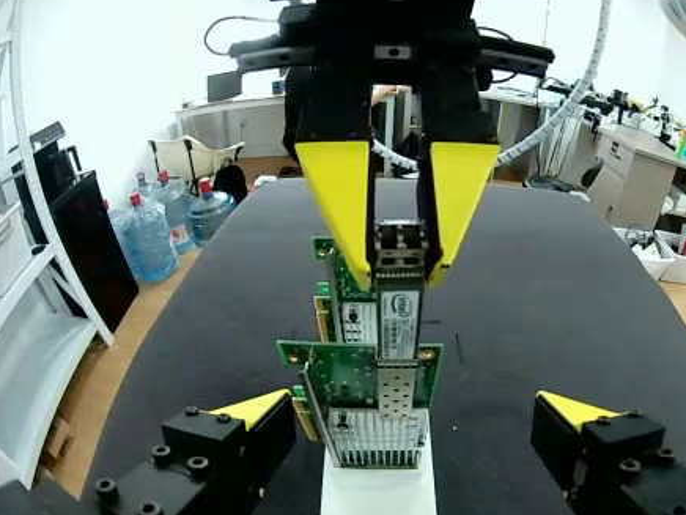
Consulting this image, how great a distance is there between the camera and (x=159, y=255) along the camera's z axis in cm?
162.6

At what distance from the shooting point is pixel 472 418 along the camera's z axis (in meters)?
0.23

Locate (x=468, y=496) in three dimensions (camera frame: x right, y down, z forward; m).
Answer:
(0.080, 0.171, 0.178)

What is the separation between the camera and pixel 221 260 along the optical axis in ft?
1.47

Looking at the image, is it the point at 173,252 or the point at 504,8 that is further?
the point at 504,8

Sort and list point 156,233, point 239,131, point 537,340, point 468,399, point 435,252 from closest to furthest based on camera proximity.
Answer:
point 435,252
point 468,399
point 537,340
point 156,233
point 239,131

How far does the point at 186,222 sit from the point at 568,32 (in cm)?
328.5

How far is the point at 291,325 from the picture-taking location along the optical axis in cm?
34.0

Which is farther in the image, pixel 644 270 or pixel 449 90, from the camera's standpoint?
pixel 644 270

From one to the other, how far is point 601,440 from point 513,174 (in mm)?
3102

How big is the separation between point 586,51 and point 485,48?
3.18m

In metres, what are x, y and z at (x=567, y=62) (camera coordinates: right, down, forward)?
(1.820, -1.771, 2.018)

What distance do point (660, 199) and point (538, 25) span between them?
1797 mm

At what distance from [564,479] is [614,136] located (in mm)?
2081

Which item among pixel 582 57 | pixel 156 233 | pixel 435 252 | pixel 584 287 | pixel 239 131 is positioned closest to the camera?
pixel 435 252

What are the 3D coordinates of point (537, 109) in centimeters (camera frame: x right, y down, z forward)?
(152.3, -126.1, 218.3)

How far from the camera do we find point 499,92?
6.955ft

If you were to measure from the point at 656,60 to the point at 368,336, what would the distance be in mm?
3562

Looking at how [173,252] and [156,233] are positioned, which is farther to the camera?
[173,252]

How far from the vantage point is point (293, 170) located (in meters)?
2.88

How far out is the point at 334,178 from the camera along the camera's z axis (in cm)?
9.4

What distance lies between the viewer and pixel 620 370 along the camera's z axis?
9.25 inches

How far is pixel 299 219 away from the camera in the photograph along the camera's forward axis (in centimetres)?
52.4
